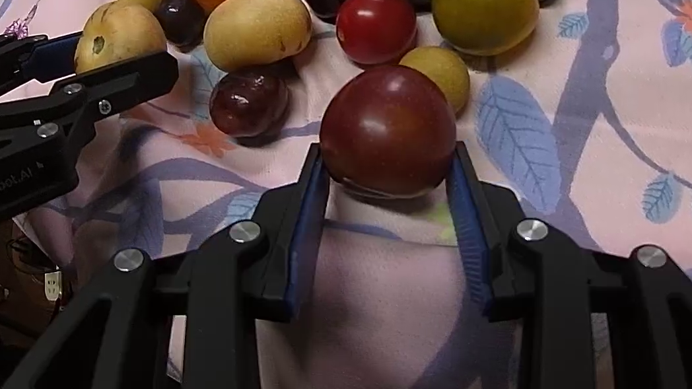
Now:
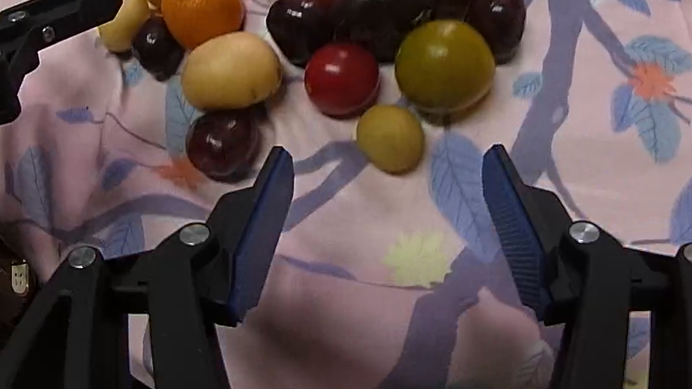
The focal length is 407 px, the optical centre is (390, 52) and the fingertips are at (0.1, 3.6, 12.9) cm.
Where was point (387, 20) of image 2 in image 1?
out of view
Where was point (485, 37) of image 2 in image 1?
out of view
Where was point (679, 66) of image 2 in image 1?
out of view
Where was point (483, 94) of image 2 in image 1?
[527, 33]
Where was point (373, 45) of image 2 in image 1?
out of view
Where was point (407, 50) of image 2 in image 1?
out of view
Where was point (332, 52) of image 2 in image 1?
out of view
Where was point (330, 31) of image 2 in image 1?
out of view
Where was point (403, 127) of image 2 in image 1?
[446, 67]
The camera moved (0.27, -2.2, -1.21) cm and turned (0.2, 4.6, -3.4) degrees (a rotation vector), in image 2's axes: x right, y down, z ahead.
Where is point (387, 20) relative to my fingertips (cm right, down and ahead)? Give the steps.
Same point in image 1: out of view, so can't triangulate
Depth ≈ 17.0 cm
Right of the camera = (x − centre x) × depth ÷ focal length = (387 − 390) × 17.0 ÷ 407 = -0.1 cm
Down from the camera = (y − centre y) × depth ÷ focal length = (20 − 52) × 17.0 ÷ 407 = -1.3 cm
Offset = (right, down, depth) − fingertips = (-0.1, -1.3, 17.0) − (0.1, 3.6, 12.9) = (-0.2, -4.9, 4.1) cm
Is that point where the fingertips would close? no
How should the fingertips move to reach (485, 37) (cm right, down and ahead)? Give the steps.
Same point in image 1: out of view, so can't triangulate
Depth ≈ 18.0 cm
Right of the camera = (x − centre x) × depth ÷ focal length = (485 − 390) × 18.0 ÷ 407 = 4.2 cm
Down from the camera = (y − centre y) × depth ÷ focal length = (37 − 52) × 18.0 ÷ 407 = -0.7 cm
Offset = (right, down, depth) − fingertips = (4.2, -0.7, 18.0) − (0.1, 3.6, 12.9) = (4.1, -4.3, 5.1) cm
Is that point where the fingertips would close? no
